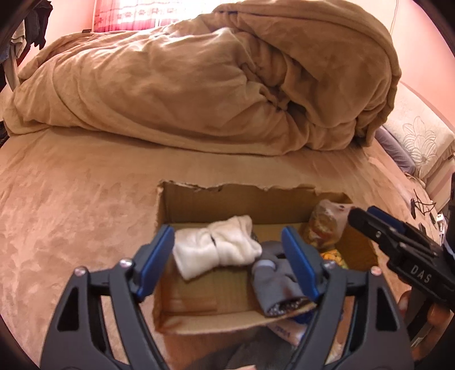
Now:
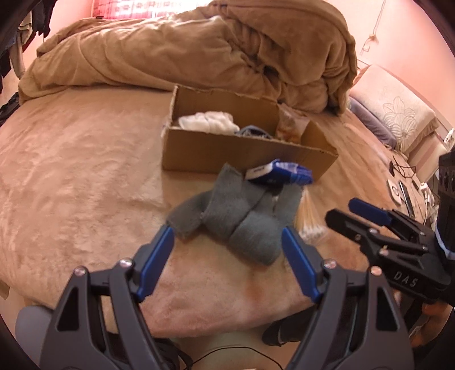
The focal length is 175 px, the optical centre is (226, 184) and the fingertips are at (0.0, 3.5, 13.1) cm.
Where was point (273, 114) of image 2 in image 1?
[307, 204]
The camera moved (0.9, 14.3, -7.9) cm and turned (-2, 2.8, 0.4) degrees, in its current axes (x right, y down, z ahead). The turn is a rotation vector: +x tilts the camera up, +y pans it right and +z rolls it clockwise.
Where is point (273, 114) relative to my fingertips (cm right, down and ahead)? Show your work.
In image 1: (307, 204)
Lens distortion: too large to triangulate
Depth ≈ 29.2 cm
Right of the camera ≈ 8.5 cm
Down from the camera ≈ -12.7 cm
From the fingertips = (right, down, depth) − fingertips = (8.5, -12.7, 29.2) − (0.0, 3.5, 13.1) = (8.5, -16.2, 16.1) cm
Is that point where the fingertips would close? no
